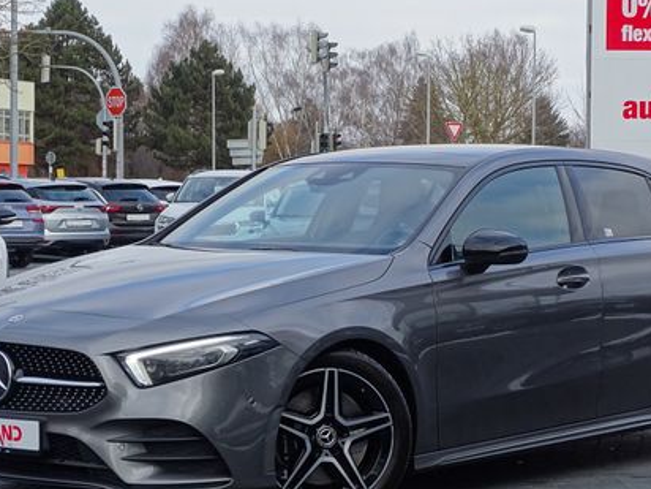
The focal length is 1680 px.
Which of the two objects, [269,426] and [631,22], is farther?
[631,22]

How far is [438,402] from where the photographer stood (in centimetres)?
687

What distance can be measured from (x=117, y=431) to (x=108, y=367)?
0.23 metres

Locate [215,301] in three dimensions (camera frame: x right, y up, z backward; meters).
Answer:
(-0.41, -0.21, -6.35)

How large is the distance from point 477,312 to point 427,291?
290mm

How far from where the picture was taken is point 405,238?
279 inches

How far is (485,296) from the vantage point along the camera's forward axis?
7102 millimetres

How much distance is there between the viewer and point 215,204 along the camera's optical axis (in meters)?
8.21

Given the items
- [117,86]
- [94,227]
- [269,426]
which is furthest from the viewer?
[117,86]

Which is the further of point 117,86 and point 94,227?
point 117,86

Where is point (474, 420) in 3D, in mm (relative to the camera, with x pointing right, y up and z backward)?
(625, -735, -7038)

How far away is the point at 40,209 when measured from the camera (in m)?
29.9

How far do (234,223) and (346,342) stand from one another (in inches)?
54.8

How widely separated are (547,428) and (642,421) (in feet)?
2.33

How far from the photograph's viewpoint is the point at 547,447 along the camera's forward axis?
7437 millimetres

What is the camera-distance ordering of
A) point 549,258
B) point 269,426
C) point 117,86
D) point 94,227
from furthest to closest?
point 117,86 > point 94,227 > point 549,258 > point 269,426

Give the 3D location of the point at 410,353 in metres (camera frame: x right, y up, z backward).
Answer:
(0.34, -0.44, -6.75)

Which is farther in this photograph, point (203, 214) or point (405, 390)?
point (203, 214)

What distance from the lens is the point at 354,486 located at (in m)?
6.57

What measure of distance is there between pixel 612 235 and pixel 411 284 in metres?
1.51

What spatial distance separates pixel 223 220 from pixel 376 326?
1514 millimetres

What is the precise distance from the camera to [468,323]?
700 centimetres

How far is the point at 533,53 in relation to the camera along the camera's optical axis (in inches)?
2793
